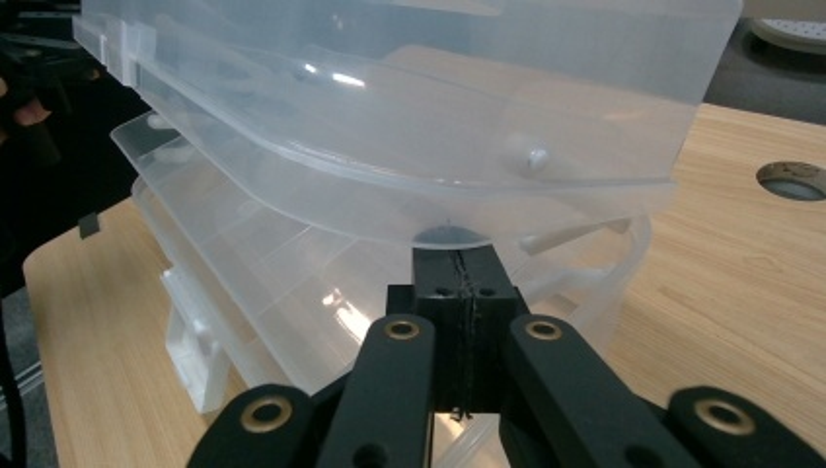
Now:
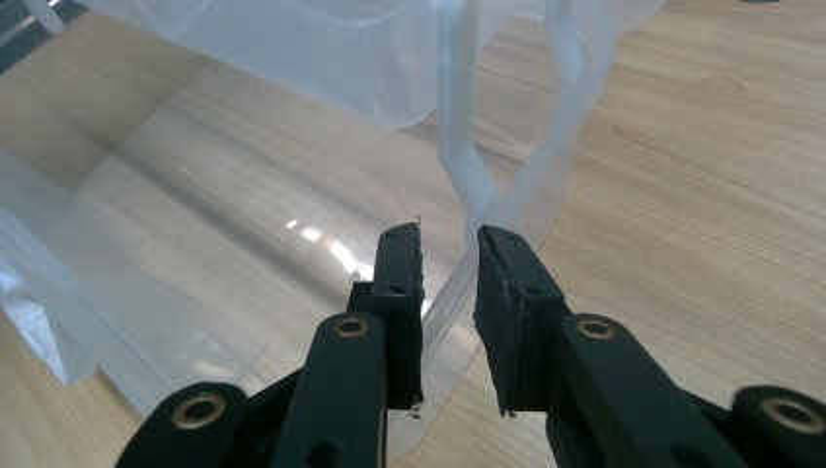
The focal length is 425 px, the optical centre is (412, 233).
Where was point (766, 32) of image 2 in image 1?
[804, 226]
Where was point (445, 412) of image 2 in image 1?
out of view
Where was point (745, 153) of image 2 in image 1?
[783, 329]
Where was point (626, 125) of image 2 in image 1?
[672, 287]
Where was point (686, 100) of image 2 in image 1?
[729, 274]
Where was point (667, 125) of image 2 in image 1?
[710, 293]
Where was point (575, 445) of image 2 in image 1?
on the gripper
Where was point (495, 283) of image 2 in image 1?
on the gripper
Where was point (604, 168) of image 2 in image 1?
[651, 322]
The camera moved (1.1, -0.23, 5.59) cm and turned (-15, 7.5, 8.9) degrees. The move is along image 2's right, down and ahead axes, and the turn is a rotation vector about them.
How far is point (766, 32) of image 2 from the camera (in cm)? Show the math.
In image 1: (804, 226)
Lens distortion: small
Without the rotation = (804, 226) rotated by (15, -7.5, -8.9) degrees = (716, 64)
Disparity in x = 716 − 766 = -50 px
Pixels from centre = 716 − 412 = 304 px
Depth = (focal length × move right − pixels from centre × move ahead) / disparity = (425 × 1.1 − 304 × 5.59) / (-50) = (467.5 − 1699.36) / (-50) = -1231.86 / (-50) = 24.6 cm
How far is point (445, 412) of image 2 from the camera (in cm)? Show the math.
In image 1: out of view, so can't triangulate
Estimated depth ≈ 18.5 cm
